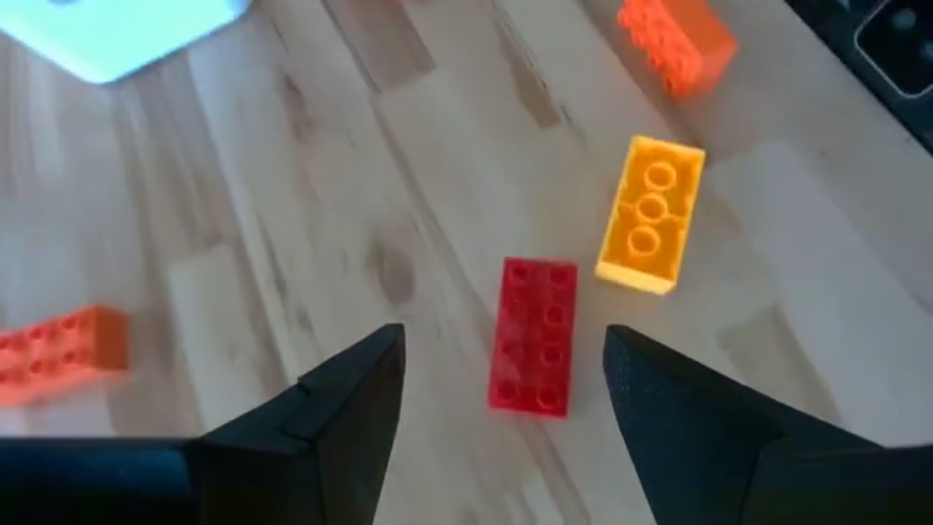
Prompt: By how much, and which way, is the red block located at (x=532, y=334) off to the side of the gripper (inches)?
Response: right: 0.6

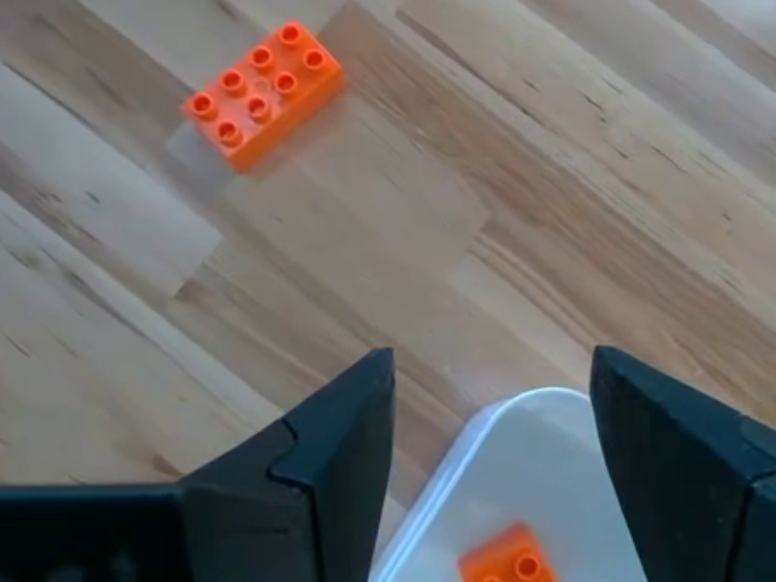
Prompt: By how much, and which way, is the orange block located at (x=507, y=555) off to the side of the gripper (inches)?
Response: right: 0.5

